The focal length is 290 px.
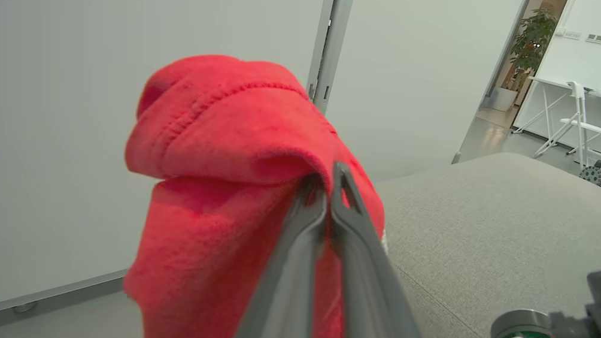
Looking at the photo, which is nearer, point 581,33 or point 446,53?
point 446,53

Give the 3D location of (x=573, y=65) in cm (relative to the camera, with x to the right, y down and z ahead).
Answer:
(295.2, -113.5, 289.1)

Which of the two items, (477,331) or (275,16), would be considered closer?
(477,331)

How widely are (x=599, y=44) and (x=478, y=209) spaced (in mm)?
3580

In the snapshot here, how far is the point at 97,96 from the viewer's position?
0.51m

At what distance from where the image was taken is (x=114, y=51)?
492 mm

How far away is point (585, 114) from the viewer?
2.74 metres

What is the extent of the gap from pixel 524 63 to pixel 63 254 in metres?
4.86

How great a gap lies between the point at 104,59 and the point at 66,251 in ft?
1.29

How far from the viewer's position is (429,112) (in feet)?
3.55

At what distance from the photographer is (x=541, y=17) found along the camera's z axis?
3.34 meters

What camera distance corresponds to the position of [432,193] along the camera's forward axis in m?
0.65

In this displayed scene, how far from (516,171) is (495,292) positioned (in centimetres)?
63.9

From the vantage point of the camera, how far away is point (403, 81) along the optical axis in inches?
36.26

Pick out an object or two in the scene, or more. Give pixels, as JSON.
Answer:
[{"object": "cloth", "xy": [222, 176]}]

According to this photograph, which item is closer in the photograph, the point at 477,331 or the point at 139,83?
the point at 477,331

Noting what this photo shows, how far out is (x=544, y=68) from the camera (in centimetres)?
319.4

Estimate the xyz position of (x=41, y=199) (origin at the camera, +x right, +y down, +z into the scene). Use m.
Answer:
(-0.466, 0.054, 0.533)
